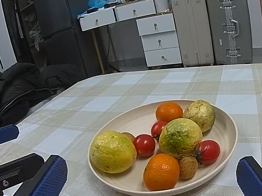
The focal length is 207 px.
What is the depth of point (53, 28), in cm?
255.9
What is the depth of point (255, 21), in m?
2.55
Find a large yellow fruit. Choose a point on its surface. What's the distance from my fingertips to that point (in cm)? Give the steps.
Where the fingertips would meet: pixel (152, 158), depth ≈ 12.9 cm
Large yellow fruit: pixel (113, 152), depth ≈ 22.4 cm
Ahead = object depth - fingertip depth = 22.4 - 12.9 = 9.5 cm
Right of the fingertips ≈ -4.4 cm
Down from the fingertips ≈ 2.1 cm
Straight-line distance = sqrt(ahead^2 + right^2 + down^2) = sqrt(9.5^2 + (-4.4)^2 + 2.1^2) = 10.7 cm
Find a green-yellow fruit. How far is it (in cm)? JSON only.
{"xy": [180, 136], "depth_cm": 22.5}
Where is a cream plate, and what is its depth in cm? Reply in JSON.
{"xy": [226, 137], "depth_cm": 25.4}
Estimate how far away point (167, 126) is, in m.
0.24
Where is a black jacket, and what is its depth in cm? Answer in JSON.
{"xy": [18, 87], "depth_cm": 76.9}
